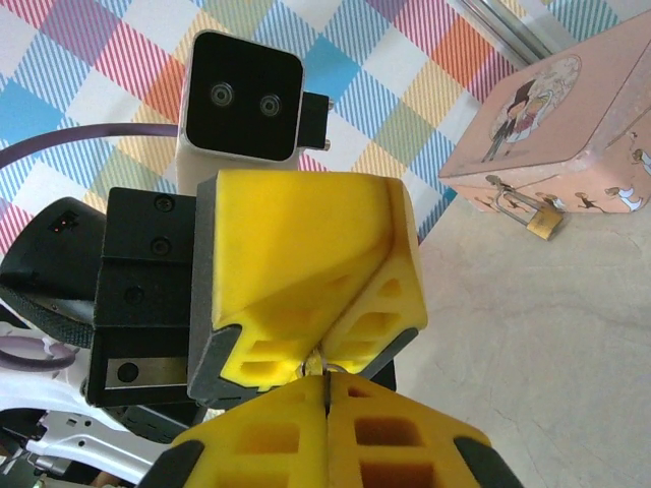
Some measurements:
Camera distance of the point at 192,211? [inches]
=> 5.2 in
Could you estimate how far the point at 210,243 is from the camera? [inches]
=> 3.3 in
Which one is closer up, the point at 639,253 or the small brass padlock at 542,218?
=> The point at 639,253
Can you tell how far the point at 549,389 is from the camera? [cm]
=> 34.0 cm
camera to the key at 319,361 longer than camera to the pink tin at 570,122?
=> No
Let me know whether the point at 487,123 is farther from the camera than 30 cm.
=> Yes
